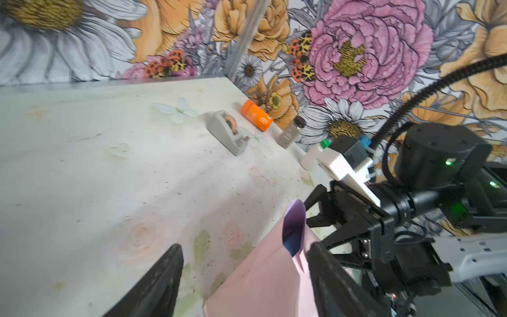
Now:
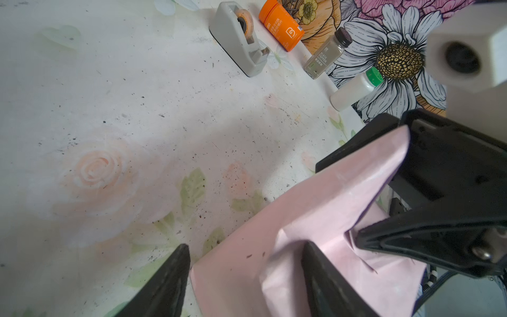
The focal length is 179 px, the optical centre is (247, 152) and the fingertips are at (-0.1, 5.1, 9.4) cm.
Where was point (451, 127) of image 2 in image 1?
[346, 191]
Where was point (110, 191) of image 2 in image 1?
[149, 250]
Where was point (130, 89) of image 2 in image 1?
[159, 178]
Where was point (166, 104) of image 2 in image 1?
[181, 185]
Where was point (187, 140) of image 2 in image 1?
[196, 208]
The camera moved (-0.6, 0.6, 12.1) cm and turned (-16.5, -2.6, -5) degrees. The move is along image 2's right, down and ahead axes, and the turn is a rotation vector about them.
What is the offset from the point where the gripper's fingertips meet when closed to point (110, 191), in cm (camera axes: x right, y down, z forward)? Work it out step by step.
Match in image 1: (149, 250)
Lens distortion: small
With the camera's turn undone = (149, 250) rotated by (16.5, 2.6, 5) degrees = (163, 182)
Disparity in x = 163 - 110 = 53 px
Pixels from centre = 163 - 247 = -84 px
Depth = (focal length × move right - pixels from centre × move ahead) / disparity = (179 × (-0.6) - (-84) × 12.1) / 53 = (-107.4 - (-1016.4)) / 53 = 909 / 53 = 17.2 cm
Right of the camera ≈ -13.2 cm
Down from the camera ≈ 3.6 cm
From the fingertips = (right, down, depth) - fingertips = (-13.2, 3.6, 17.2) - (-0.1, 5.1, 9.4) = (-13.1, -1.5, 7.8) cm
Between the fingers? no
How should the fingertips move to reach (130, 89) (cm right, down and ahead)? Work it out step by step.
Match in image 1: (159, 178)
Lens distortion: small
With the camera's turn undone = (159, 178) rotated by (16.5, 2.6, 5) degrees = (169, 119)
Disparity in x = 169 - 130 = 39 px
Pixels from centre = 169 - 247 = -78 px
Depth = (focal length × move right - pixels from centre × move ahead) / disparity = (179 × (-0.6) - (-78) × 12.1) / 39 = (-107.4 - (-943.8)) / 39 = 836.4 / 39 = 21.4 cm
Right of the camera ≈ -14.0 cm
Down from the camera ≈ -7.1 cm
From the fingertips = (right, down, depth) - fingertips = (-14.0, -7.1, 21.4) - (-0.1, 5.1, 9.4) = (-13.9, -12.2, 12.0) cm
Between the fingers? no
